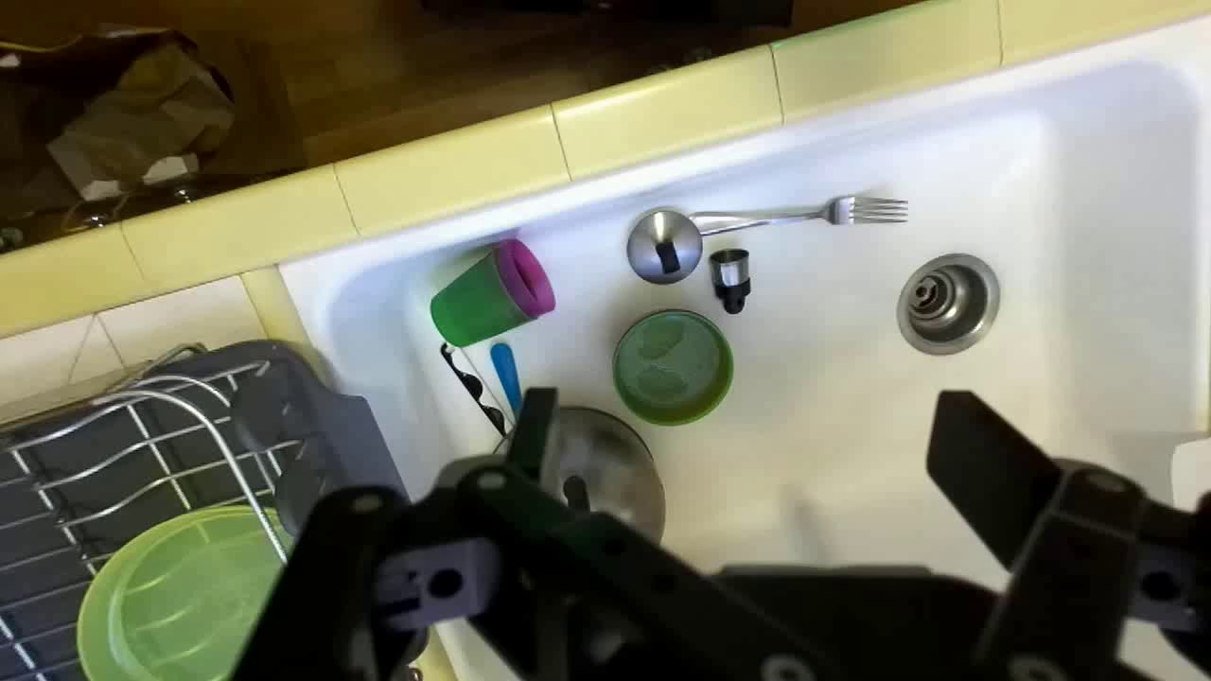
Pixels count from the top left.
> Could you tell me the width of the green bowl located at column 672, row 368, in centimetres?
Close to 12.0 centimetres.
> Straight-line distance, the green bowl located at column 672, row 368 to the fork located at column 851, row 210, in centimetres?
Around 23.0 centimetres, point to point.
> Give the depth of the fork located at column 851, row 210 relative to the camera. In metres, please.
Roughly 0.666 metres.
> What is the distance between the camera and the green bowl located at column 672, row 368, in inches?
Estimated at 27.3 inches.
